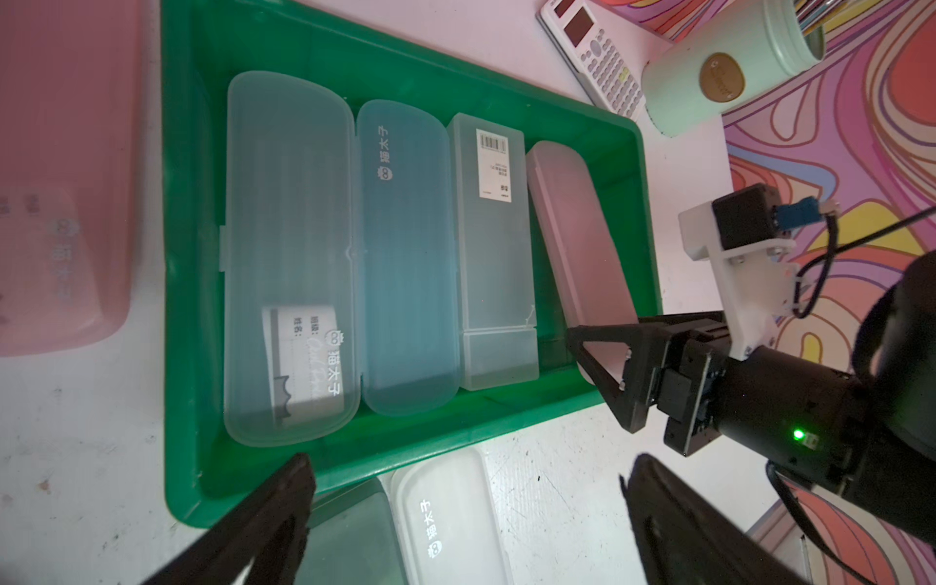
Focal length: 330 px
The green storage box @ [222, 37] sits 23.2 cm from the gripper's fingertips.
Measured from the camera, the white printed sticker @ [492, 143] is 27.9 cm away.
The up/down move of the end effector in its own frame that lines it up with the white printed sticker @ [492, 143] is 6.5 cm up.
